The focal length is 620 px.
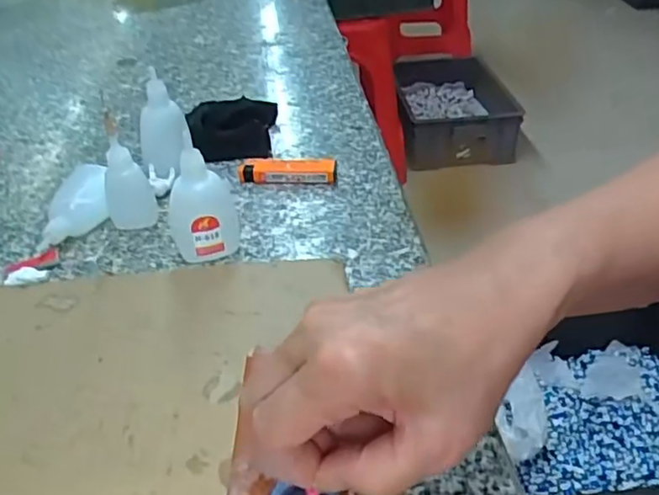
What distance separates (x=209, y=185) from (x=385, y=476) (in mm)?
239

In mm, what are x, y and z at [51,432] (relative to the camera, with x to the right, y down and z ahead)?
(-143, 95, 317)

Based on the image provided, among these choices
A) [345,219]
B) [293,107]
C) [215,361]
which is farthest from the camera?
[293,107]

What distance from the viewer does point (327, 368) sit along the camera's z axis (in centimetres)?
21.5

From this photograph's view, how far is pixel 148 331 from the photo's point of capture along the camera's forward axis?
36.6cm

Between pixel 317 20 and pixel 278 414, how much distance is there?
0.737 meters

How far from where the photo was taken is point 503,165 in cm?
203.6

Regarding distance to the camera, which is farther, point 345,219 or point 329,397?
point 345,219

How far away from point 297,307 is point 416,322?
16.7cm

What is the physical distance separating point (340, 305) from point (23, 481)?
0.184 metres

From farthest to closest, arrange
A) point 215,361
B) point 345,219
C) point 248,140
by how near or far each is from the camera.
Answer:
point 248,140 > point 345,219 > point 215,361

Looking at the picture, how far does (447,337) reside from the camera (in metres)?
0.225

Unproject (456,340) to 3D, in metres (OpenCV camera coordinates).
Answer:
(0.046, 0.034, 0.225)

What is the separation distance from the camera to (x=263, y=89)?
2.212ft

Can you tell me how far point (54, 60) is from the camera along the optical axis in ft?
2.527

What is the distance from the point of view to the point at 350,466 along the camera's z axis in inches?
9.56

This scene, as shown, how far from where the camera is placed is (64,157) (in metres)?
0.566

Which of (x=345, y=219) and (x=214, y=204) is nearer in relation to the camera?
(x=214, y=204)

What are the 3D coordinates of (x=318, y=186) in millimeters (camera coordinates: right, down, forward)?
(-9, -50, 502)

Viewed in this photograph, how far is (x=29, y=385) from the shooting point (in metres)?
0.342

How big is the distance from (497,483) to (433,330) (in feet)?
0.355

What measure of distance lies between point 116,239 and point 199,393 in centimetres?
17.6
